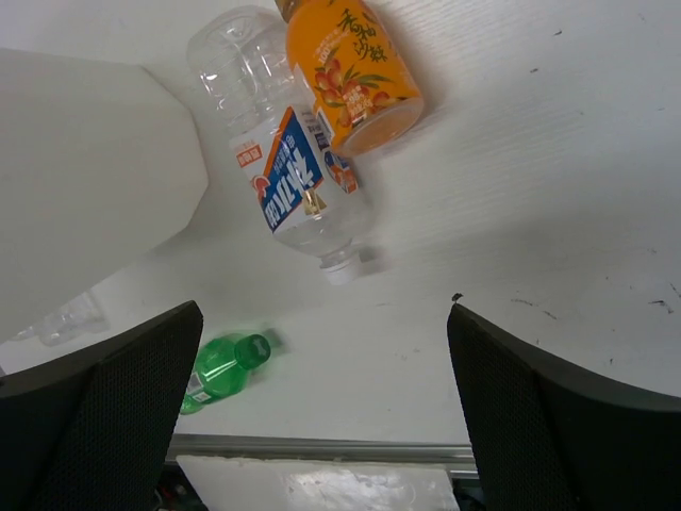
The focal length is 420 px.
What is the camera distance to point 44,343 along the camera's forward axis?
0.632 meters

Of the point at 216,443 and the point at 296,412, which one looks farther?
the point at 216,443

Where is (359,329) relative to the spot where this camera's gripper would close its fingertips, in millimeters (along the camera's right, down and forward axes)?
(23, 46, 237)

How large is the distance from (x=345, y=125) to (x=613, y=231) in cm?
19.0

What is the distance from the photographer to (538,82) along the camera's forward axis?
254mm

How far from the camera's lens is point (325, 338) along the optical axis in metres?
0.407

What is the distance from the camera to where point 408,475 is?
0.437 meters

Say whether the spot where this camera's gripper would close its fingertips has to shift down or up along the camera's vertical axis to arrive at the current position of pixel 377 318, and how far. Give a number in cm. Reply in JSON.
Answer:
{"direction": "down", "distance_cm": 3.4}

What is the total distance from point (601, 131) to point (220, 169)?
29.4cm

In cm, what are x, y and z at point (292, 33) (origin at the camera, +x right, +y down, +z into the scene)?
(-2.9, -13.7, 24.8)

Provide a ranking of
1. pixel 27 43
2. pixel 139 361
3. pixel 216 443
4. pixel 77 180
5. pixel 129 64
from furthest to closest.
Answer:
pixel 216 443 > pixel 27 43 > pixel 129 64 > pixel 77 180 > pixel 139 361

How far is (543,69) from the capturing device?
0.251 m

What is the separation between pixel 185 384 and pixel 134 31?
0.345 m

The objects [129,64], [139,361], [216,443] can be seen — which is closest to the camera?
[139,361]

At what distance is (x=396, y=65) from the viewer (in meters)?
0.234

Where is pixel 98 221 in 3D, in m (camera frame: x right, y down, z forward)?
(-0.163, -0.027, 0.278)

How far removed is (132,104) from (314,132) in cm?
14.4

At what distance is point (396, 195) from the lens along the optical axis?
0.319 metres

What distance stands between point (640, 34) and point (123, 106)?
1.082ft

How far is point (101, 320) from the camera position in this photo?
55.0 centimetres

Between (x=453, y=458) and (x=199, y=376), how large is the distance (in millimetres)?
264

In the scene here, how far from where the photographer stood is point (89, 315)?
1.823 feet

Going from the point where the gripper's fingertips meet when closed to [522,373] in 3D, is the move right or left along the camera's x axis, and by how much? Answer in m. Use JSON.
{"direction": "right", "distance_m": 0.044}

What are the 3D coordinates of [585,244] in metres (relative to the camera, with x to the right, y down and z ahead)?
(0.167, -0.012, 0.281)

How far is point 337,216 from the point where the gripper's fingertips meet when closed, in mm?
144

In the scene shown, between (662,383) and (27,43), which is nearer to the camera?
(662,383)

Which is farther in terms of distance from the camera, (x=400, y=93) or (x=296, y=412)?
(x=296, y=412)
